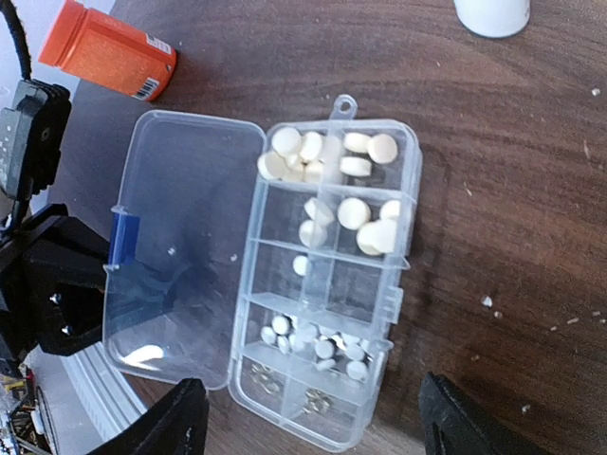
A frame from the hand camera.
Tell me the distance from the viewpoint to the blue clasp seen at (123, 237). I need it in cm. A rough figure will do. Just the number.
13
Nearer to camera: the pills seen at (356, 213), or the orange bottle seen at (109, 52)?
pills
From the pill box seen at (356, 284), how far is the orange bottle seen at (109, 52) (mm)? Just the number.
222
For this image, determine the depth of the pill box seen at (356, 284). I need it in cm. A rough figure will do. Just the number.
12
